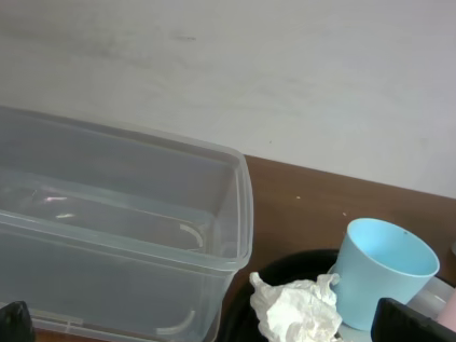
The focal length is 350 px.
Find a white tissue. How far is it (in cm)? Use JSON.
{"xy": [294, 308], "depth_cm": 27.7}
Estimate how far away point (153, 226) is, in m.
0.395
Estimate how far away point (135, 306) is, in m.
0.256
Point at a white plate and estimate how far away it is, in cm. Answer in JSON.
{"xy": [428, 301], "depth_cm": 38.1}
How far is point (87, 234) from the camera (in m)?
0.213
